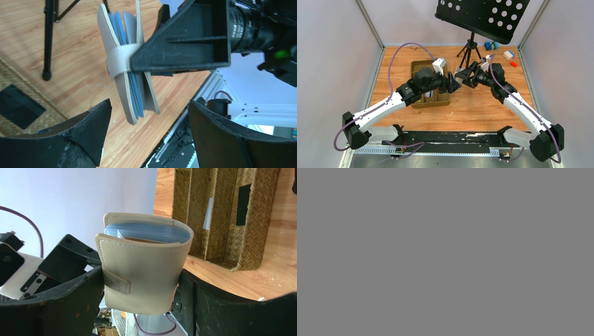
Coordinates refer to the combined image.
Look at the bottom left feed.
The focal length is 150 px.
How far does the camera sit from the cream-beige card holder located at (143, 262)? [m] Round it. About 0.11 metres
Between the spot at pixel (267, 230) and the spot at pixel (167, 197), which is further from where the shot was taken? The spot at pixel (167, 197)
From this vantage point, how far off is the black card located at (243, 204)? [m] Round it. About 0.32 metres
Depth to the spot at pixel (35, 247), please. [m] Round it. About 0.66 metres
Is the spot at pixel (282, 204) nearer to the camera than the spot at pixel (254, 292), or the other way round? The spot at pixel (282, 204)
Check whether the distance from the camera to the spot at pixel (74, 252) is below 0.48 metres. Yes
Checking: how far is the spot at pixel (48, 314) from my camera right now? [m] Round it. About 0.06 metres
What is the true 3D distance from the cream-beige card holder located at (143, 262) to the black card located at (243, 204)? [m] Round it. About 0.32 metres
